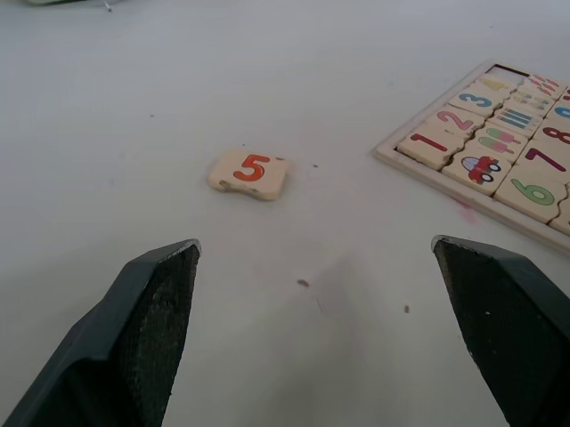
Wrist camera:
The tile at pixel <254, 173> measures 0.036 m across.
